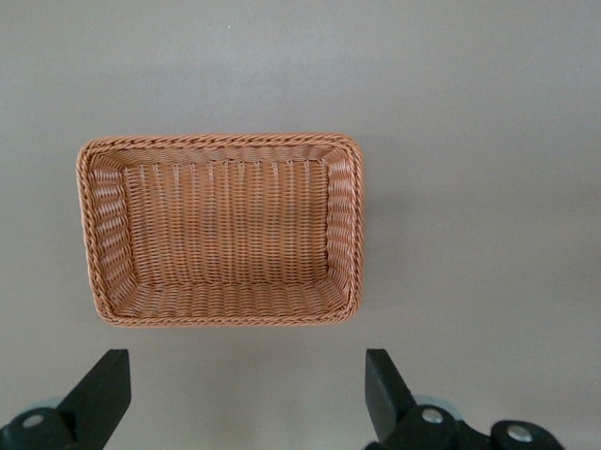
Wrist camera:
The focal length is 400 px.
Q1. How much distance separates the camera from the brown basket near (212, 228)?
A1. approximately 551 millimetres

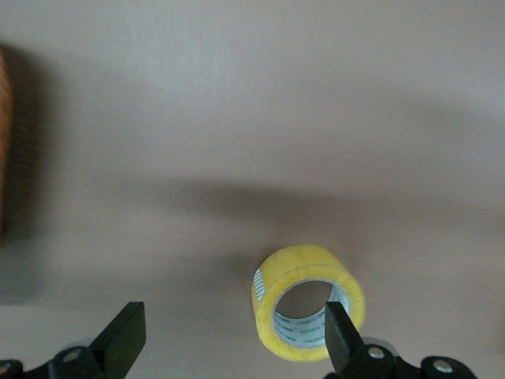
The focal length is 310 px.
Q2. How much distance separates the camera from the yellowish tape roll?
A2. approximately 318 millimetres

